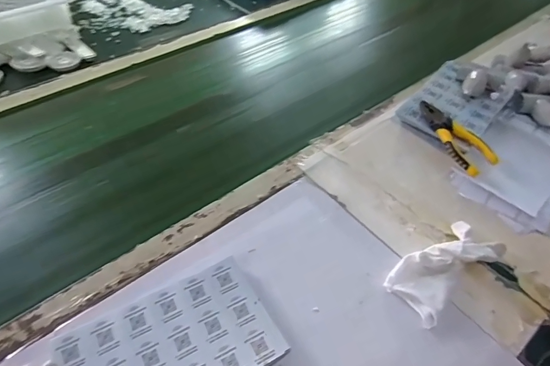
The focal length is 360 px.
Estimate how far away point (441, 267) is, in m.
0.433
